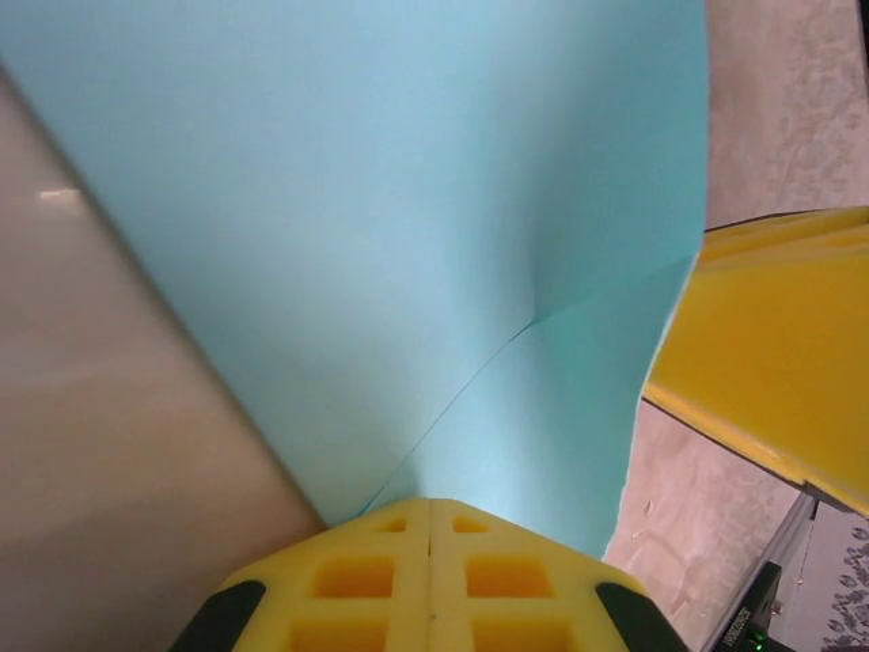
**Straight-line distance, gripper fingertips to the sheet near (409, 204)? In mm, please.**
approximately 55 millimetres

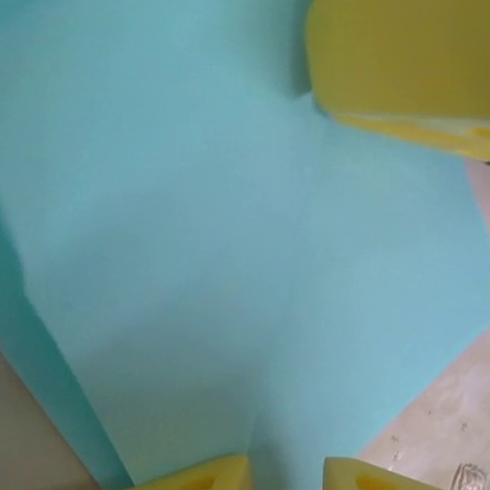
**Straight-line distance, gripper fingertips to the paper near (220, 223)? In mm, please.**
approximately 45 millimetres

